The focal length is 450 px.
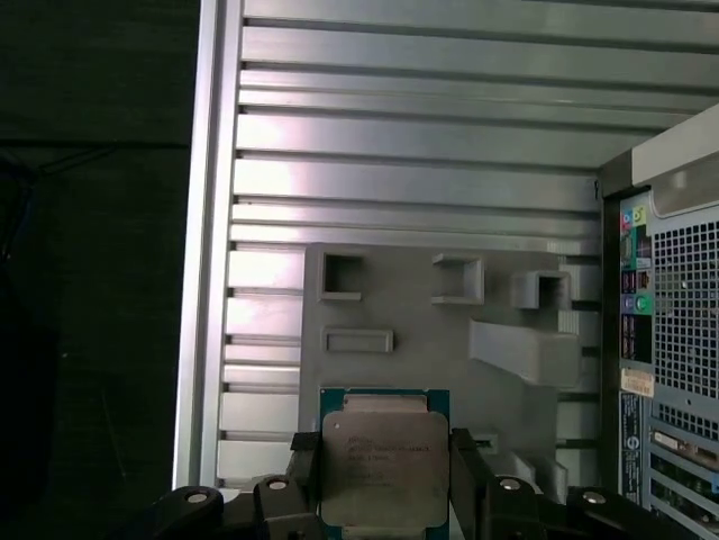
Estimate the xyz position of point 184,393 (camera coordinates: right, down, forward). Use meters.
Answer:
(-0.145, 0.099, 0.373)

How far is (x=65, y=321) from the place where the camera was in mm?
1211

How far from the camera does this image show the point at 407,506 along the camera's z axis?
0.486ft

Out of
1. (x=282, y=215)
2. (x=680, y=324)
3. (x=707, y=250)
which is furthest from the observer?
(x=282, y=215)

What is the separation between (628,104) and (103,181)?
127.2cm

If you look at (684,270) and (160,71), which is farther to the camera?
(160,71)

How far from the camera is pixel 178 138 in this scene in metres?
1.247

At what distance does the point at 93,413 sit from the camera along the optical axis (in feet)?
3.927

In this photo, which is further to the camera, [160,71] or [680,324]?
[160,71]

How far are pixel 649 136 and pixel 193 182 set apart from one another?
408 mm

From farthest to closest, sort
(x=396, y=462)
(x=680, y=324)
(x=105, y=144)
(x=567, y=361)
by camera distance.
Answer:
(x=105, y=144)
(x=680, y=324)
(x=567, y=361)
(x=396, y=462)

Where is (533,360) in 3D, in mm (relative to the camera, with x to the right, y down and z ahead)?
(95, 46, 240)

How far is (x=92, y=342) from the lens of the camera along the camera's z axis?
47.64 inches

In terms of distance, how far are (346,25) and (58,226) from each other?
1168 mm

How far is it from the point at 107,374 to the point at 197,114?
3.494ft

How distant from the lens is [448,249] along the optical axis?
0.384 m

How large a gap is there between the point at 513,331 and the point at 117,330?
1.211 metres

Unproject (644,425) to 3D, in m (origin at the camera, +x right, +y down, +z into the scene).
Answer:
(0.236, 0.124, 0.362)

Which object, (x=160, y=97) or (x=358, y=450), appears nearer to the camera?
(x=358, y=450)

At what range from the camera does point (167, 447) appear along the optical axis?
47.12 inches

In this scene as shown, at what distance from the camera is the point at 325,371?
0.370 metres

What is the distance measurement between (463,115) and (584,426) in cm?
29.2

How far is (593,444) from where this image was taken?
1.258 feet
